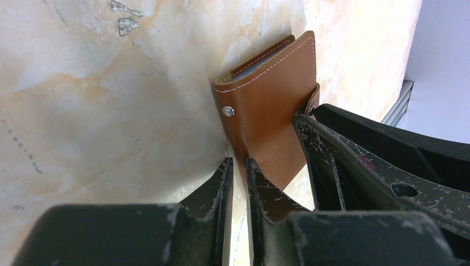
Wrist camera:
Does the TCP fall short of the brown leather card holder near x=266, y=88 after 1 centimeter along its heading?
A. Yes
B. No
A
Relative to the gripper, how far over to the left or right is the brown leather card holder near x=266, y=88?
Right: 1.6 centimeters.
